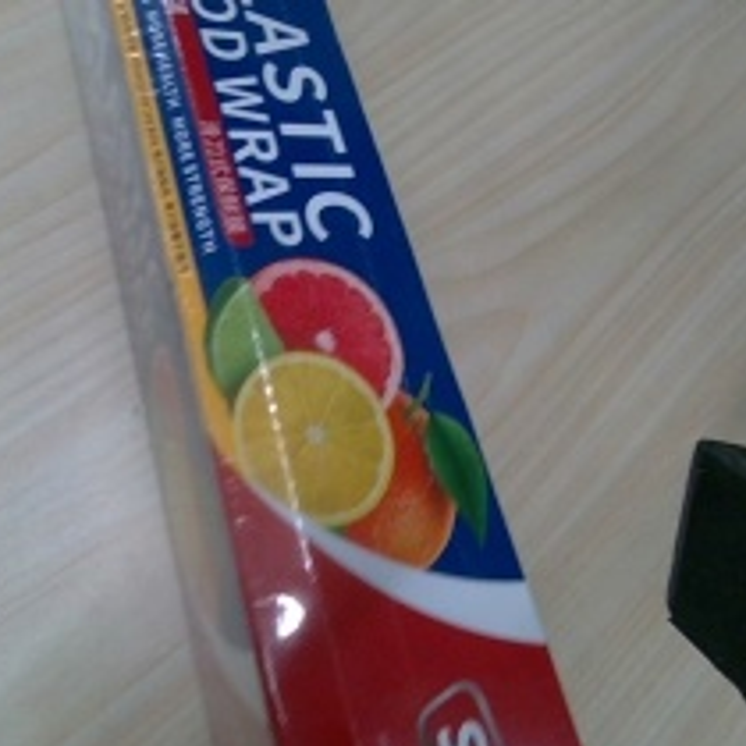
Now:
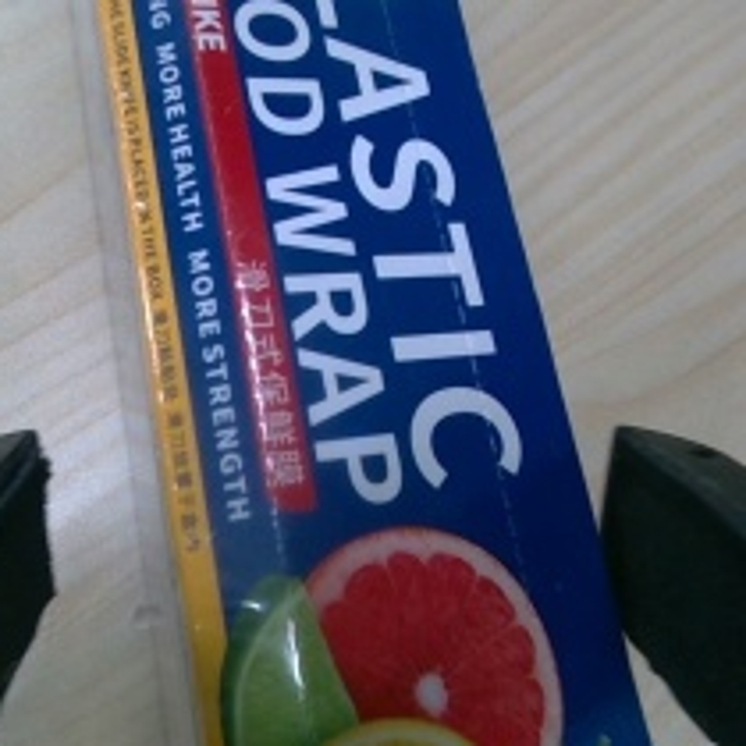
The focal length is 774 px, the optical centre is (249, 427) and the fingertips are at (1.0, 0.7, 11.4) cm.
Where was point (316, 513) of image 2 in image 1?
[253, 247]
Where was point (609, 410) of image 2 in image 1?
[458, 283]
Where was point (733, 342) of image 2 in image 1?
[542, 241]
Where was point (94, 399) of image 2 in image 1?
[95, 274]
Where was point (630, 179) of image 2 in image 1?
[465, 137]
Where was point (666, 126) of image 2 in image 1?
[487, 104]
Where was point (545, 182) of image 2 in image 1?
[405, 139]
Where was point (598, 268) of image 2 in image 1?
[444, 194]
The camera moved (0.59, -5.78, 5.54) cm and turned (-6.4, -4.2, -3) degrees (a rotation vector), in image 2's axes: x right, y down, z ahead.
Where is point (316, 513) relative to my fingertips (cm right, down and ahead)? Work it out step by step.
In image 1: (253, 247)
Lens distortion: small
Corrected for the turn = (253, 247) rotated by (6.4, 4.2, 3) degrees = (323, 154)
Parallax in y = 154 - 513 = -359 px
Pixels from centre = 154 - 427 = -273 px
Depth = (focal length · move down - pixels from centre · move ahead) / parallax = (774 · (-5.78) - (-273) · 5.54) / (-359) = (-4473.72 - (-1512.42)) / (-359) = -2961.3 / (-359) = 8.2 cm
Right of the camera = (x - centre x) · depth / focal length = (316 - 249) · 8.2 / 774 = 0.7 cm
Down from the camera = (y - centre y) · depth / focal length = (513 - 427) · 8.2 / 774 = 0.9 cm
From the fingertips = (right, down, depth) - fingertips = (0.7, 0.9, 8.2) - (1.0, 0.7, 11.4) = (-0.3, 0.2, -3.2) cm
Is that point where the fingertips would close? maybe
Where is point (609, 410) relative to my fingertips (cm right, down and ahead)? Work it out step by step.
In image 1: (458, 283)
Lens distortion: small
Corrected for the turn = (458, 283) rotated by (6.4, 4.2, 3) degrees = (537, 200)
Parallax in y = 200 - 410 = -210 px
Pixels from centre = 200 - 427 = -227 px
Depth = (focal length · move down - pixels from centre · move ahead) / parallax = (774 · (-5.78) - (-227) · 5.54) / (-210) = (-4473.72 - (-1257.58)) / (-210) = -3216.14 / (-210) = 15.3 cm
Right of the camera = (x - centre x) · depth / focal length = (609 - 249) · 15.3 / 774 = 7.1 cm
Down from the camera = (y - centre y) · depth / focal length = (410 - 427) · 15.3 / 774 = -0.3 cm
From the fingertips = (right, down, depth) - fingertips = (7.1, -0.3, 15.3) - (1.0, 0.7, 11.4) = (6.1, -1.0, 3.9) cm
Is that point where the fingertips would close? no
